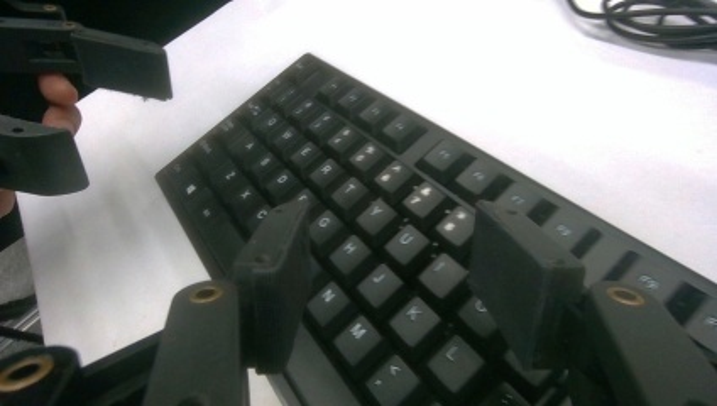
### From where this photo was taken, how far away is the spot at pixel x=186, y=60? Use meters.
0.330 m.

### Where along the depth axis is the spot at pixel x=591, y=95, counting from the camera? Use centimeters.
18.5 cm.

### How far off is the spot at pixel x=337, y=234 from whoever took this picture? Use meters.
0.158 m.

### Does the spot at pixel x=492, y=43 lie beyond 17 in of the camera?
No.

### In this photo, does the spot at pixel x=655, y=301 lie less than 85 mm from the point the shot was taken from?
Yes.

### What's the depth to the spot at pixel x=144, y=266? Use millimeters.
207 mm.

